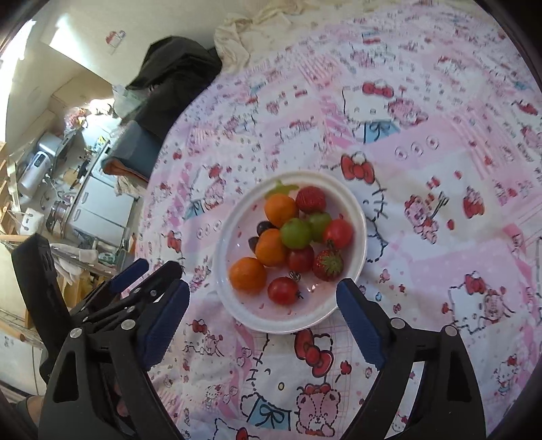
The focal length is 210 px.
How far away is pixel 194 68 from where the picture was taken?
2.722 ft

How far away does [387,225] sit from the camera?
18.5 centimetres

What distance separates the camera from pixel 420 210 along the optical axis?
0.539 ft

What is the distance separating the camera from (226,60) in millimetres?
859

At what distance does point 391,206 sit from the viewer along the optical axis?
18.7cm

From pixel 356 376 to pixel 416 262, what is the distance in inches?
4.65

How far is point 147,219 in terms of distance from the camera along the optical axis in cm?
44.0

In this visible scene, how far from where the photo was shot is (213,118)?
501 mm

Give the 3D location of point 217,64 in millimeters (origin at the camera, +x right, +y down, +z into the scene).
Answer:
(-244, -883, 879)

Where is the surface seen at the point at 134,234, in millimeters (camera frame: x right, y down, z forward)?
(-1442, 101, 2051)

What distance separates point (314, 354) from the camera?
0.578 ft

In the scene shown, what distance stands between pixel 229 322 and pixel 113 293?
14.8 cm

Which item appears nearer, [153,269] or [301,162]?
[301,162]

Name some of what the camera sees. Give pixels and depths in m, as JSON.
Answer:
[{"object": "small tomato", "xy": [283, 290], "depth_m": 0.211}]

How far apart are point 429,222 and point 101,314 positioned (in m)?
0.300

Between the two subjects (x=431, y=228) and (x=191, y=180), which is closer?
(x=431, y=228)

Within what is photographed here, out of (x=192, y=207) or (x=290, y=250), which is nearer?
(x=290, y=250)

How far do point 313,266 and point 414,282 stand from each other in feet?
0.329
